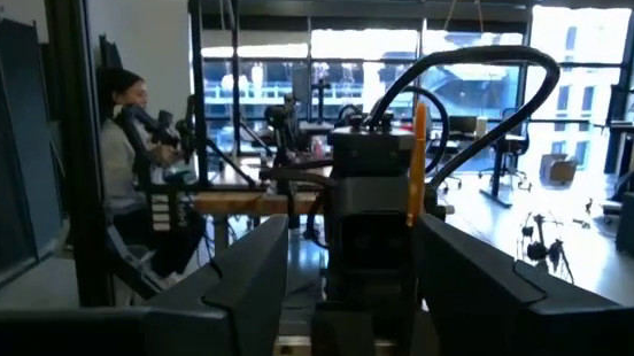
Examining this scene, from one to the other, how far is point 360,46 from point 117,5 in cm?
250.8

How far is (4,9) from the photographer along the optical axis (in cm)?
262.3

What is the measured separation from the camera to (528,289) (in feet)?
0.205

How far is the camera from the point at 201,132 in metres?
1.715

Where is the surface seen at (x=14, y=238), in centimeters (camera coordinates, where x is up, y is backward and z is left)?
(-42.3, -263.9, 212.6)

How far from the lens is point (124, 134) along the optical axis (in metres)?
1.637

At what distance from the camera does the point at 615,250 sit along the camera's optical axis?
2.979 m

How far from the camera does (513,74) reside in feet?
14.036

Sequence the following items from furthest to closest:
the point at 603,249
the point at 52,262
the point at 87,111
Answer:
the point at 603,249
the point at 52,262
the point at 87,111

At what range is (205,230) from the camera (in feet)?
5.783

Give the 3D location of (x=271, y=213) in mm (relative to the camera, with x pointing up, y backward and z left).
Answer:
(-141, -1526, 184)

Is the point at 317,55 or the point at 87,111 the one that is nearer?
the point at 87,111

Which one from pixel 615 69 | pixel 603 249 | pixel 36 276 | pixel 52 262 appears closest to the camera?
pixel 36 276

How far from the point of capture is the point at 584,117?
436.9 centimetres

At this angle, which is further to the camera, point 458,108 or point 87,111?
point 458,108

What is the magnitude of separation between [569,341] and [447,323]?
1.46 inches

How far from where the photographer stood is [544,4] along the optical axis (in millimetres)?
4124

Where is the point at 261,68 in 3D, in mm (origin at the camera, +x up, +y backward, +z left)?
(1223, -4138, 620)

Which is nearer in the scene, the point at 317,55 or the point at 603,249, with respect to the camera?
the point at 603,249

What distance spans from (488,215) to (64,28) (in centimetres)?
392.3

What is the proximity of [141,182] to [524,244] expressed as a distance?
216.4 cm

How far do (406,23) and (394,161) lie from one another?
4312 mm

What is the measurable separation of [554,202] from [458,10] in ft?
7.961
